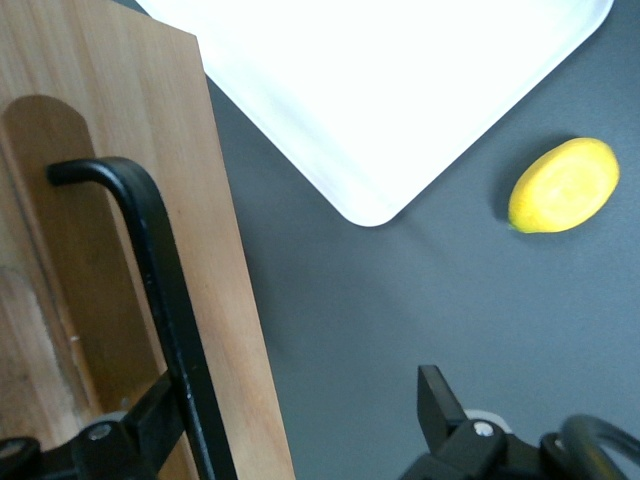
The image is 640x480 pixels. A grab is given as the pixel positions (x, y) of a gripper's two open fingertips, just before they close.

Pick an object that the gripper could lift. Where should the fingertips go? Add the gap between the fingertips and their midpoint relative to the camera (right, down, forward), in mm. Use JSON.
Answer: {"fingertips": [[521, 153], [589, 220]], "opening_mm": 77, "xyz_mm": [186, -43, 308]}

